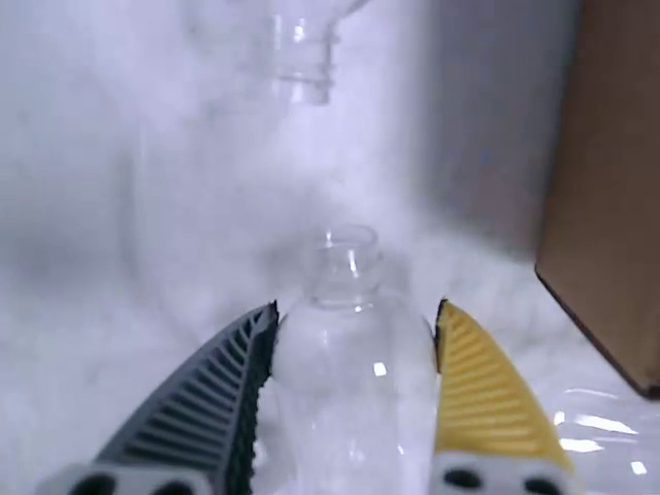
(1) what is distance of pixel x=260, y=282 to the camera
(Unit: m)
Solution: 0.129 m
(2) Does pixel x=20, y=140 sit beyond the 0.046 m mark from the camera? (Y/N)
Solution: Y
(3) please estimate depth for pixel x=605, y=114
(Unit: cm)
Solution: 9.6 cm
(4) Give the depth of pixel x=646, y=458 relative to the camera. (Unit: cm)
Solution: 15.2 cm
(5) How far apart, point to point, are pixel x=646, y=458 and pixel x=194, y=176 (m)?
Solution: 0.167 m
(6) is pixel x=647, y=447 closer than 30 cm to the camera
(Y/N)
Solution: Y
